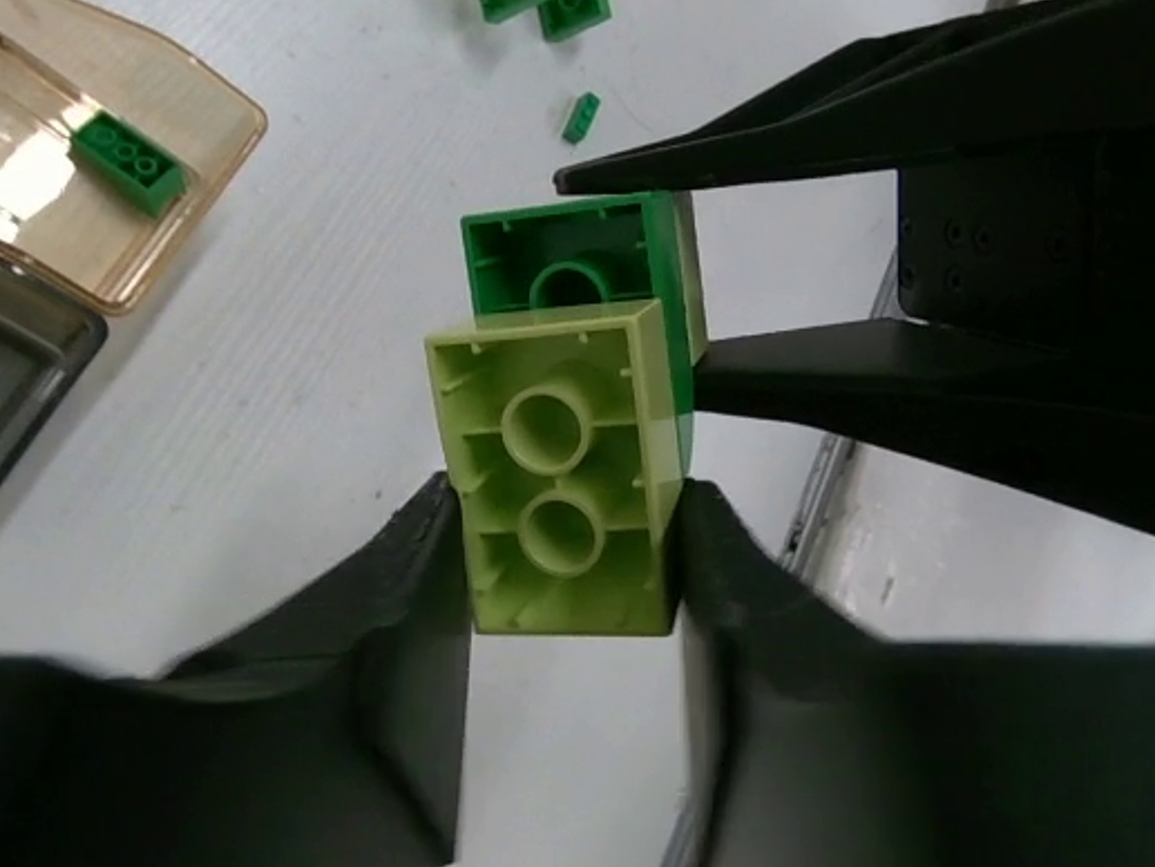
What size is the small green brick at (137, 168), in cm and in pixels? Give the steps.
Actual size ≈ 3.6 cm
Edges: (86, 125), (174, 198)
Size in the image = sqrt((174 - 86)^2 + (198 - 125)^2) = 114 px
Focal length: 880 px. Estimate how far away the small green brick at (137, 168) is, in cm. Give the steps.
Depth = focal length * actual size / size in the image = 880 * 3.6 / 114 = 27.8 cm
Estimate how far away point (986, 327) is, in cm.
17.5
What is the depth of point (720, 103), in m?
0.484
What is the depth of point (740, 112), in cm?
17.5
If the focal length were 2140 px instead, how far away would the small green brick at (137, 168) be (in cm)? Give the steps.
Depth = focal length * actual size / size in the image = 2140 * 3.6 / 114 = 67.6 cm
